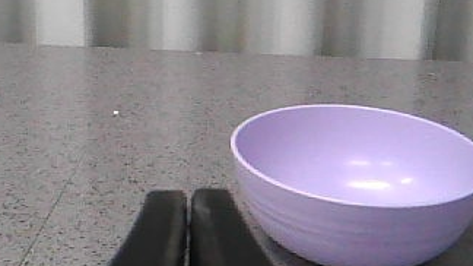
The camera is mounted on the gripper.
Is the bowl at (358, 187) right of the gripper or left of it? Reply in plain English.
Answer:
To bring the tool in line with the bowl at (358, 187), nudge it right.
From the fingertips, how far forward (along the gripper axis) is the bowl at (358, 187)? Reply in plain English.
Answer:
Along the tool axis, the bowl at (358, 187) sits beyond the tool tip by 27.6 centimetres.
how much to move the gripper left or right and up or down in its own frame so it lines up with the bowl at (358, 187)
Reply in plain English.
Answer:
The alignment correction needed for the bowl at (358, 187) in gripper coordinates is 10.4 centimetres right and 15.6 centimetres down.
